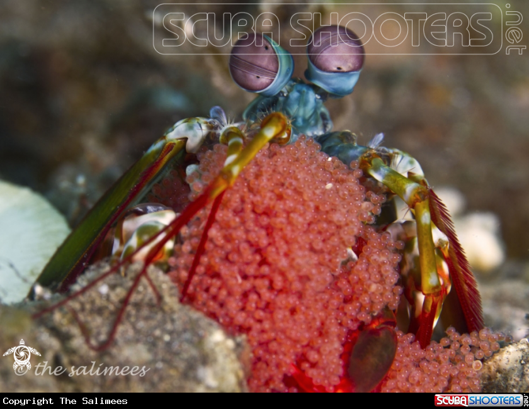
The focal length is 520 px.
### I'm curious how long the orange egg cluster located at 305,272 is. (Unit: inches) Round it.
approx. 2 inches

